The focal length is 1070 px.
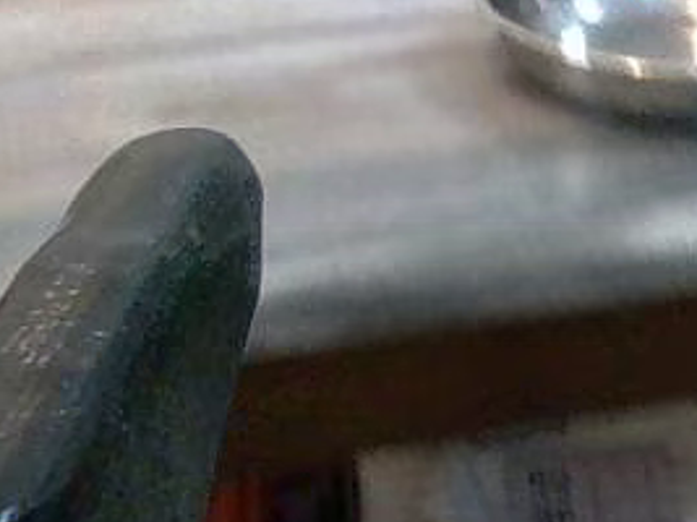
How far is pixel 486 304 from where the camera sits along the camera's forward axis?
29.7cm

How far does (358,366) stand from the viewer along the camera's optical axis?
0.301 metres

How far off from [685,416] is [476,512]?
0.681 ft

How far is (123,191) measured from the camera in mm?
87

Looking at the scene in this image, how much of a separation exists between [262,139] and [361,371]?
97mm

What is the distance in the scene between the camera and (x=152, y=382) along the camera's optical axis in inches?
2.94

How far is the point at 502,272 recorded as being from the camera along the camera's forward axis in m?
0.295

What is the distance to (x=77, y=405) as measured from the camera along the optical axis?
6.6 centimetres

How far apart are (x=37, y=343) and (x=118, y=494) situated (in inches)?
0.42

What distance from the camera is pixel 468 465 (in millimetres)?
877

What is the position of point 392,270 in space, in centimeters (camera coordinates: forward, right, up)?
(29.3, 1.2, -0.2)

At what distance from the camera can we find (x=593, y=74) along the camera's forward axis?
0.347 metres

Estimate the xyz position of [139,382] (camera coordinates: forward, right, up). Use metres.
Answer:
(0.072, -0.013, -0.008)

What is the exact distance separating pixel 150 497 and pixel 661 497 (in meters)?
0.818

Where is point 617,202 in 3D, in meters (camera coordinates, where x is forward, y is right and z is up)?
(0.318, 0.082, 0.018)

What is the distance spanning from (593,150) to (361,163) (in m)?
0.078

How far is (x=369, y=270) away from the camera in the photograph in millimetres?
293

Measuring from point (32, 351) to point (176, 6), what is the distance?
17.11 inches
